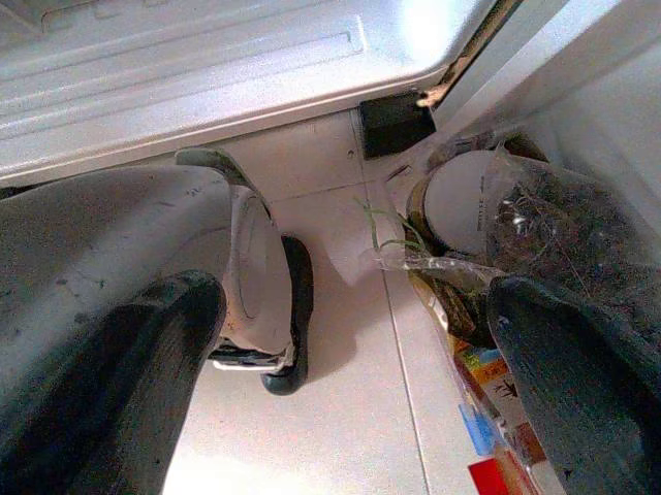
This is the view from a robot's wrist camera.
camera to the tiled floor located at (341, 361) distance pls
[centimeters] about 56.0 centimetres
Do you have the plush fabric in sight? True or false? false
